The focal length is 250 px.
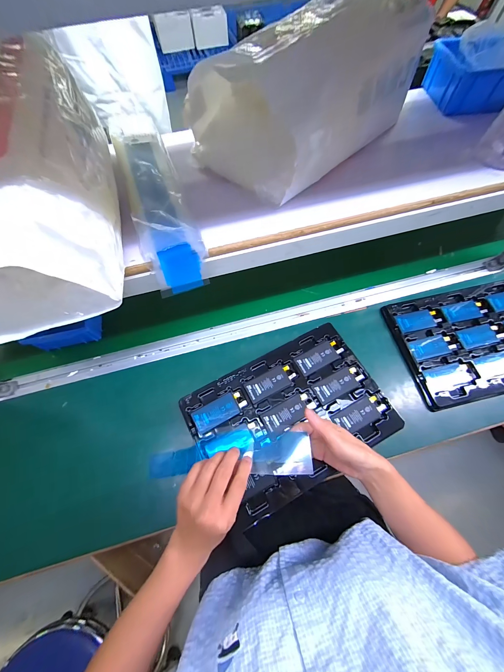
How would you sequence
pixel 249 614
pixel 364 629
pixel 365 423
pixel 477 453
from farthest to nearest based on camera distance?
1. pixel 477 453
2. pixel 365 423
3. pixel 249 614
4. pixel 364 629

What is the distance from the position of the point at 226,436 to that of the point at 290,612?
228 millimetres

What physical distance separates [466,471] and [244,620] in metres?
1.48

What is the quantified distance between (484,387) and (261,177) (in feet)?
1.80

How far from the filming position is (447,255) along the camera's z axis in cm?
62.1

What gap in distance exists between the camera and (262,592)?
270mm

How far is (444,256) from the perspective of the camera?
0.62 meters

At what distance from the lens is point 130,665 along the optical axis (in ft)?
0.90

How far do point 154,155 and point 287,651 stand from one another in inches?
24.68

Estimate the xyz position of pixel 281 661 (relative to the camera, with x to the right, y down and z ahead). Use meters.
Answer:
(0.024, 0.269, 0.209)

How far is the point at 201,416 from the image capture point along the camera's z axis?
45.2 centimetres

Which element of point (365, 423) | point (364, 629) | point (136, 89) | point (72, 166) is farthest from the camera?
point (136, 89)

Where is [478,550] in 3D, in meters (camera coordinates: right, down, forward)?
(1.109, 1.051, 1.238)

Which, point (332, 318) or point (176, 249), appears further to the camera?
point (332, 318)

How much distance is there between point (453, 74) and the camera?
17.30 inches

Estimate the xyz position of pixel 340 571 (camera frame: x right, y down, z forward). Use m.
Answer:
(0.093, 0.247, 0.265)

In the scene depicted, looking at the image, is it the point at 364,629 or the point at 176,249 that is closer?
the point at 364,629

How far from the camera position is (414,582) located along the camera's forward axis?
25.8cm

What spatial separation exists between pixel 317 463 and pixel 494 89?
69.8 centimetres

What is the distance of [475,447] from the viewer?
1172mm

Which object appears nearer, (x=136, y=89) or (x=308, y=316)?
(x=308, y=316)

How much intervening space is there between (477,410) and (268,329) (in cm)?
42.7

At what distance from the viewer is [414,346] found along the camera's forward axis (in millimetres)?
516
